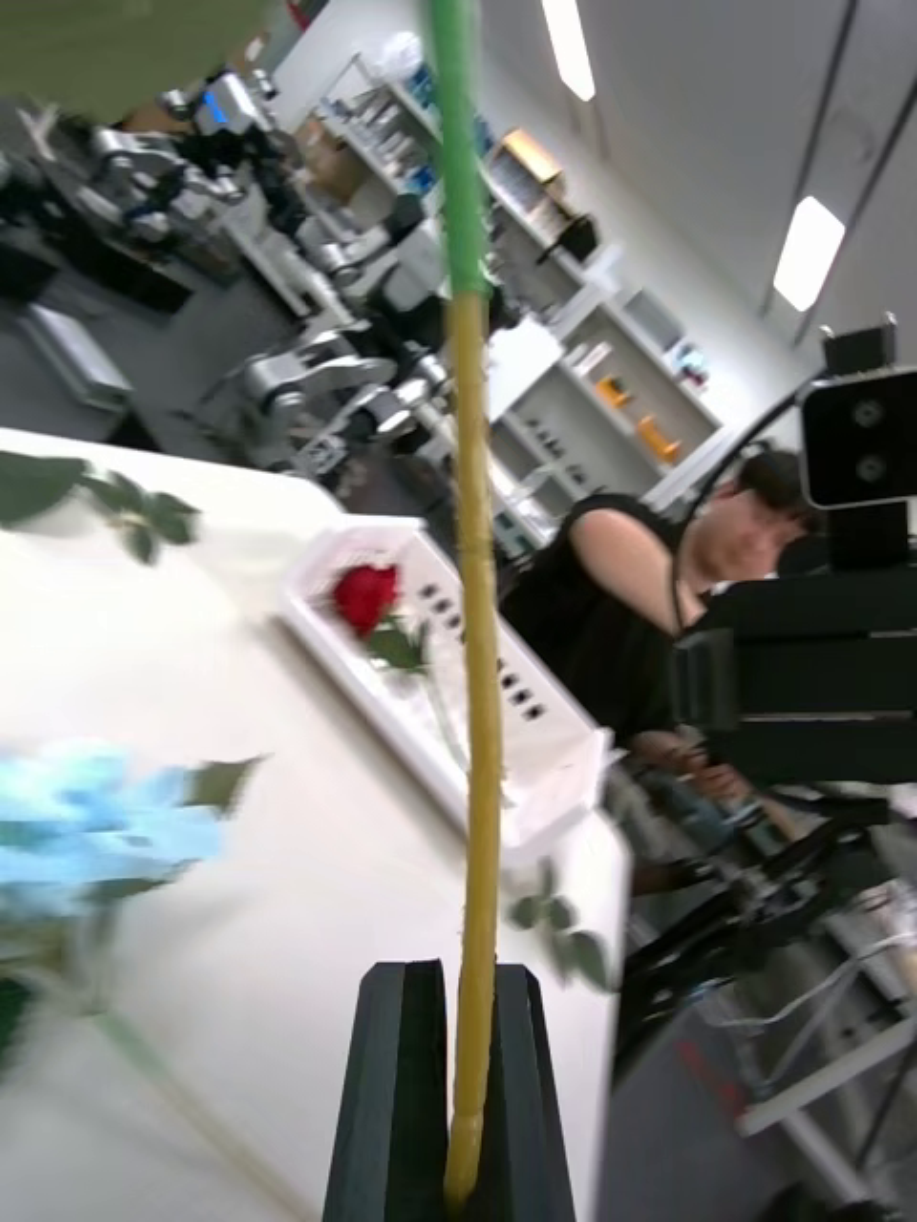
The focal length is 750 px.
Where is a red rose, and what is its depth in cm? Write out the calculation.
Pixel: (363, 600)
Edges: (343, 617), (393, 567)
Size in the image = sqrt((393 - 343)^2 + (617 - 567)^2) = 71 px
True size ≈ 7.8 cm
Depth = focal length * true size / size in the image = 750 * 7.8 / 71 = 82.4 cm
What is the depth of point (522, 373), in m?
3.15
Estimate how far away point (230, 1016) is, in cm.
38.8
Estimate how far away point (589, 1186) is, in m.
0.51
